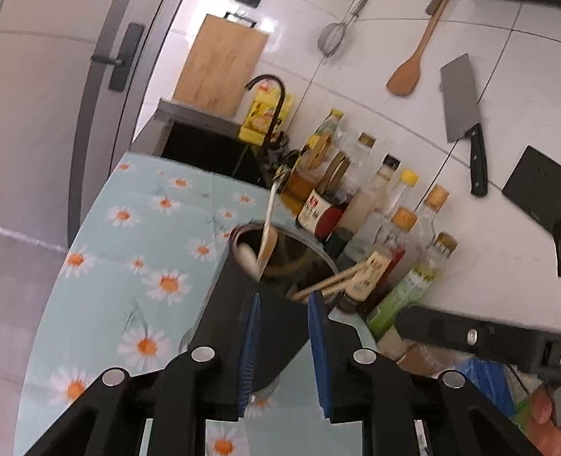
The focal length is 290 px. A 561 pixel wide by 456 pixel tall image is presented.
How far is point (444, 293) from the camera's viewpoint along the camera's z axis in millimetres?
416

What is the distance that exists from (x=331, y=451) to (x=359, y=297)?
0.261 meters

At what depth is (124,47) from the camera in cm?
84.3

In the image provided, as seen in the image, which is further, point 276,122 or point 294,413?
point 276,122

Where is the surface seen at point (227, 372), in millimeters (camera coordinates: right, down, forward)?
(-15, 41, 76)

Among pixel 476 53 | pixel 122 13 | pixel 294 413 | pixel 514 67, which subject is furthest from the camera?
pixel 122 13

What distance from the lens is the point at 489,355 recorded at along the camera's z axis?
9.6cm

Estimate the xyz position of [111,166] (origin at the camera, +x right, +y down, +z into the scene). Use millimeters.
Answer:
(-736, -268, 1110)

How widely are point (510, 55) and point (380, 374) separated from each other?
583 millimetres

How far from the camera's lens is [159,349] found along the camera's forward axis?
28.7 cm

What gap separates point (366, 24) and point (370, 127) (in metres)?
0.451

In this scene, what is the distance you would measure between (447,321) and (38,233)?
68.17 inches

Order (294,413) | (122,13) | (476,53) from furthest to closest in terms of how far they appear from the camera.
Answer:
(122,13) → (476,53) → (294,413)

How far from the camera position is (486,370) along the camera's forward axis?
0.284 metres

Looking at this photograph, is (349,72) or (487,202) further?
(349,72)

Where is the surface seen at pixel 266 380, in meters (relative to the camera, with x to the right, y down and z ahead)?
(-0.015, 0.156, 0.273)

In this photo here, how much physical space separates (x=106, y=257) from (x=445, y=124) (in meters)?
0.612

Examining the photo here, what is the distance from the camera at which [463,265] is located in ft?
1.305

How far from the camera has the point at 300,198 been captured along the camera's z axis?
73.2cm

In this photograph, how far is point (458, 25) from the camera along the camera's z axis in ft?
1.465

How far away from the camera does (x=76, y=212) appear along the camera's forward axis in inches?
46.49

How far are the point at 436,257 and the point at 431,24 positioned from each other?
55.9 cm

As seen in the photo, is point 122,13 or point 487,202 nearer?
point 487,202
